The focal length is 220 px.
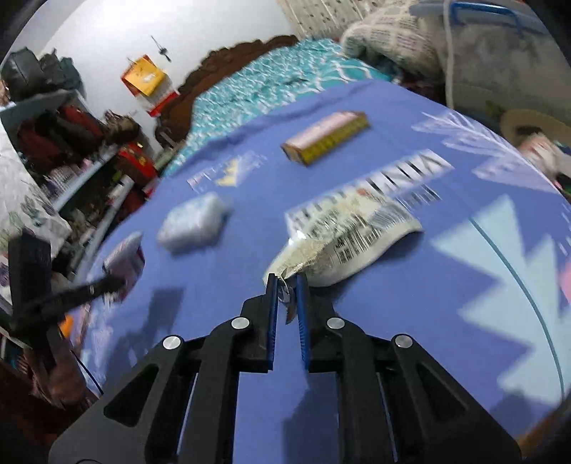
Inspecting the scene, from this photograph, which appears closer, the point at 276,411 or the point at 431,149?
the point at 276,411

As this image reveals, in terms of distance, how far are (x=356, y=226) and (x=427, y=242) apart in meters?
0.053

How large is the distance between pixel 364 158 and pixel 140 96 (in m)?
2.484

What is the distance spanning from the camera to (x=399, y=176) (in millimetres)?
181

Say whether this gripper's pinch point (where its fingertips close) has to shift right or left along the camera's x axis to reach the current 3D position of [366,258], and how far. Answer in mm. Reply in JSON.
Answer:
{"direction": "right", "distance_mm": 52}

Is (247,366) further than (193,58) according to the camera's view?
No

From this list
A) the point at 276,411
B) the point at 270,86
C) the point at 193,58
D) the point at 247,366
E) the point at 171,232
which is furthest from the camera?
the point at 193,58

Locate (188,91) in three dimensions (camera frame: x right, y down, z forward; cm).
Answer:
(-97.5, -139.1, 173.2)

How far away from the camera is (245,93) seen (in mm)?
1366

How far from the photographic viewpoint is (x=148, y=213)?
53.4 centimetres

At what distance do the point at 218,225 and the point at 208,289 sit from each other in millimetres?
95

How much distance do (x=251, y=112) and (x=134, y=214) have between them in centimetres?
62.5

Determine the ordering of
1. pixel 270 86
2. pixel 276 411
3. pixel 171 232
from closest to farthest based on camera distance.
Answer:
pixel 276 411 < pixel 171 232 < pixel 270 86

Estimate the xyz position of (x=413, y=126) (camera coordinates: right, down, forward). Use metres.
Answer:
(0.164, -0.134, 0.227)

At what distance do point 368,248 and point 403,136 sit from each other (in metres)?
0.172

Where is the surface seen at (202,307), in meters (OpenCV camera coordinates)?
(-0.079, 0.074, 0.188)

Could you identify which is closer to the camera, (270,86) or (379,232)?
(379,232)

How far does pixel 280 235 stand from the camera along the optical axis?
204 millimetres

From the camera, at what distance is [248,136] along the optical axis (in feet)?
1.696

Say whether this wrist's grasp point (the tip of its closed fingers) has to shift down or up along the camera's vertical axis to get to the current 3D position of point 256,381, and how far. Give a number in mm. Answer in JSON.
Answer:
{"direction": "down", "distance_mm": 65}

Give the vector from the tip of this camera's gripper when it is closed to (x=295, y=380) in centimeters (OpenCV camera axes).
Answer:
(0.5, 5.5, -1.8)

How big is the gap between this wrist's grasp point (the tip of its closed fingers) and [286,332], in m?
0.033

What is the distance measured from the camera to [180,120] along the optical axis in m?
1.863

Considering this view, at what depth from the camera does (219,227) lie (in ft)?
0.882

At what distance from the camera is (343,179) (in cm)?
21.7

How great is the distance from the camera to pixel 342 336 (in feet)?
0.218

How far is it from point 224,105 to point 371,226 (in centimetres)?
169.0
